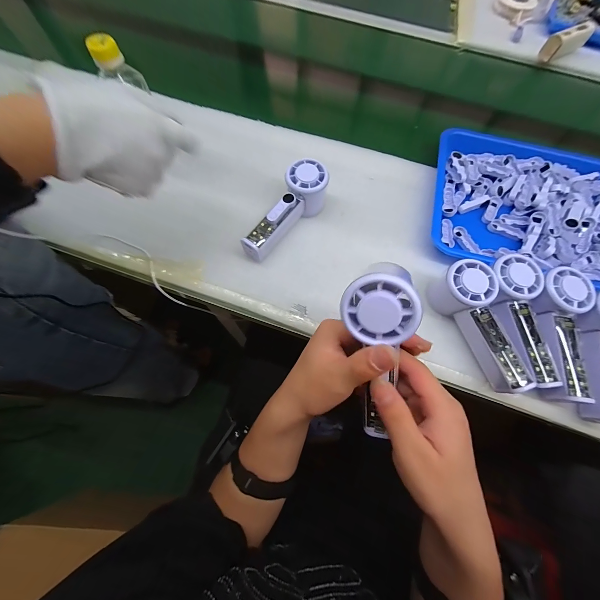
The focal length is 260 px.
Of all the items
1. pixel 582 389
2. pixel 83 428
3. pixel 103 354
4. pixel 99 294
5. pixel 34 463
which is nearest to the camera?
pixel 582 389

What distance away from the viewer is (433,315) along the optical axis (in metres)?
0.345

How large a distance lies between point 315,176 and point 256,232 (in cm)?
11.0

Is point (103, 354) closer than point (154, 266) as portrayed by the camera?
No

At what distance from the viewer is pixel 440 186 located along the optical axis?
15.93 inches

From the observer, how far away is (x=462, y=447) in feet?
0.670

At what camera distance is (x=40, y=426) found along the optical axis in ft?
1.633

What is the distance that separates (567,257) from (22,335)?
73.5 cm

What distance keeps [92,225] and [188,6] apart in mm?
1905

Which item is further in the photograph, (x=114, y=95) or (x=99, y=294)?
(x=99, y=294)

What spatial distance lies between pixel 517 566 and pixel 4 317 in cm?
58.4

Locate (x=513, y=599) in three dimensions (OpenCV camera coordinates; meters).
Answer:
(0.183, 0.257, 0.227)

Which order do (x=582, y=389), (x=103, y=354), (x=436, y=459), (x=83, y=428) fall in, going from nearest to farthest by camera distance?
(x=436, y=459) → (x=582, y=389) → (x=103, y=354) → (x=83, y=428)

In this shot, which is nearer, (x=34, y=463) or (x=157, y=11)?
(x=34, y=463)

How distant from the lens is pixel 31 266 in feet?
1.056

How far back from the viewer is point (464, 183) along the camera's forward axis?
0.416 metres

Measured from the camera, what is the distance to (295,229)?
1.233ft

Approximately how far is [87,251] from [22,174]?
0.194 metres

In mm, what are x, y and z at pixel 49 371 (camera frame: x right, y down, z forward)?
(-375, 107, 395)

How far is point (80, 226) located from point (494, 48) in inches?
35.20

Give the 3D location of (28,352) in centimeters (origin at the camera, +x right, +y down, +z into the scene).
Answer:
(-37.3, 7.3, 36.3)

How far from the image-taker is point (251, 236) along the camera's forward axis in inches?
13.24

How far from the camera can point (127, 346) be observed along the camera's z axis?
0.492m
